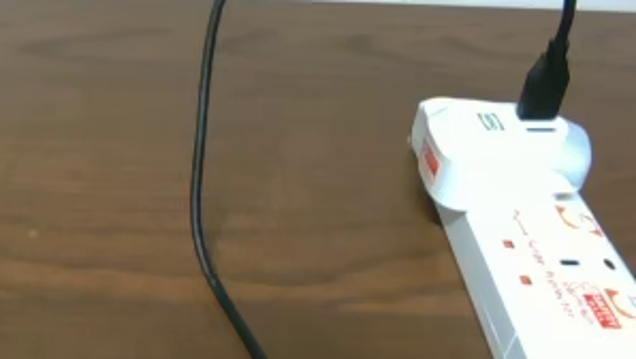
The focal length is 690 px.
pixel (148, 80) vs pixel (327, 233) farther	pixel (148, 80)
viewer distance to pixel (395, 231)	34.4 cm
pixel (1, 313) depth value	27.2 cm
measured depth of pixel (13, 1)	54.0 cm
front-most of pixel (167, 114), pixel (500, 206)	pixel (500, 206)
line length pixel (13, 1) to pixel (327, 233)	36.4 cm
